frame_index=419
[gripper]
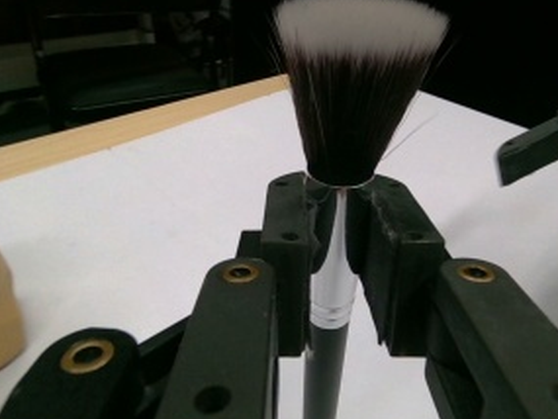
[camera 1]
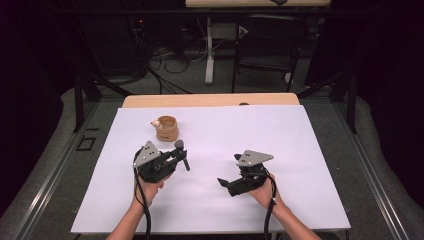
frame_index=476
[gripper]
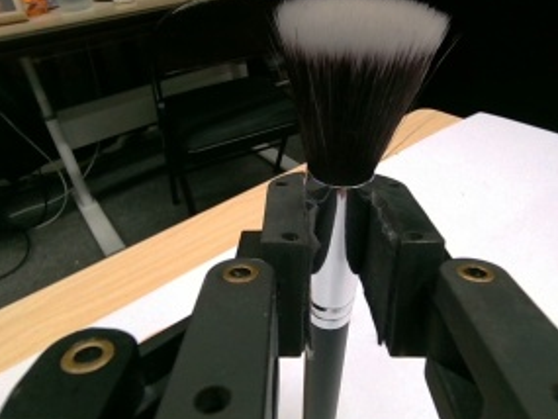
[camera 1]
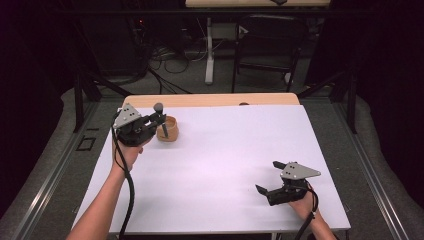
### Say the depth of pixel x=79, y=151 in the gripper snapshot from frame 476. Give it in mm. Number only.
1832

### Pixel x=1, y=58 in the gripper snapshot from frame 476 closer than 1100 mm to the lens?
yes

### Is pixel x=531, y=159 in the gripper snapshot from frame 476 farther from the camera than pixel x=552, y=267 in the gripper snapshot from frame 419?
yes

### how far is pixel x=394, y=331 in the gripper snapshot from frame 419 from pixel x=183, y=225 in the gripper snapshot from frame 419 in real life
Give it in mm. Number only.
252

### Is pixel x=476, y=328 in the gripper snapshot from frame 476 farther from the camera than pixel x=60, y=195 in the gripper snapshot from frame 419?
no

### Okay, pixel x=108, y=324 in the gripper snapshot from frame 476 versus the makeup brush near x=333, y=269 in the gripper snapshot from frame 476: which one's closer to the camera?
makeup brush near x=333, y=269 in the gripper snapshot from frame 476

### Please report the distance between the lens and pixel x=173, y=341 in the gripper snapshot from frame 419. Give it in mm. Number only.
72

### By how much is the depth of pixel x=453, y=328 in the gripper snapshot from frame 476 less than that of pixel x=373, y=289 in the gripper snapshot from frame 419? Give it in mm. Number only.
26

